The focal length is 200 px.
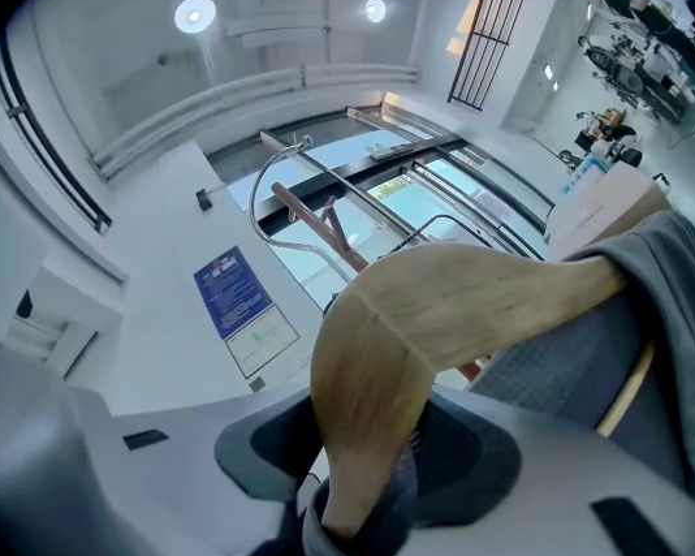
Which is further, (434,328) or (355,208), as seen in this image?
(355,208)

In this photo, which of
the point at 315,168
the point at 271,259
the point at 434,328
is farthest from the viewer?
the point at 315,168

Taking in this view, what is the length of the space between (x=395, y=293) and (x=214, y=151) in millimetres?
3042

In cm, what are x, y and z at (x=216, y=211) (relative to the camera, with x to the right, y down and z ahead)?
(-79.2, -39.5, 105.8)

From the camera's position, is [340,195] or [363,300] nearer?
[363,300]

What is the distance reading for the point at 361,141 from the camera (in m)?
2.226

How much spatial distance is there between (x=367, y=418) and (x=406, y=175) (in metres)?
2.460

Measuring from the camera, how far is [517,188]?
2303 millimetres

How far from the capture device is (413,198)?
1.927 m

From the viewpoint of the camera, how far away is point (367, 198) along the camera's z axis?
1.748 m

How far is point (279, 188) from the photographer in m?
0.479

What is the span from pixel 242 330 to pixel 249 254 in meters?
0.384

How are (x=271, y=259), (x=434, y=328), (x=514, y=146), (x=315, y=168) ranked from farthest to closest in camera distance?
1. (x=514, y=146)
2. (x=315, y=168)
3. (x=271, y=259)
4. (x=434, y=328)

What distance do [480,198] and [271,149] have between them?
2.750m

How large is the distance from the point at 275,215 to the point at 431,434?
5.390 feet

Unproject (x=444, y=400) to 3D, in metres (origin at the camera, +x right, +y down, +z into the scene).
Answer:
(0.038, 0.049, 0.065)

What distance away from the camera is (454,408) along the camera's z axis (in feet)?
0.192

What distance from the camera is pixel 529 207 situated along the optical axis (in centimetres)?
216.0

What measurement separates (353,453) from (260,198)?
5.784 feet

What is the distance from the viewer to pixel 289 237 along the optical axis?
4.977ft

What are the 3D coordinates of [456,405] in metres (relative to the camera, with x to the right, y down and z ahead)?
(0.040, 0.049, 0.060)

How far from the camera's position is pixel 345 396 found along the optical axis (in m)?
0.076

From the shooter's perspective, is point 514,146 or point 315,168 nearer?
point 315,168
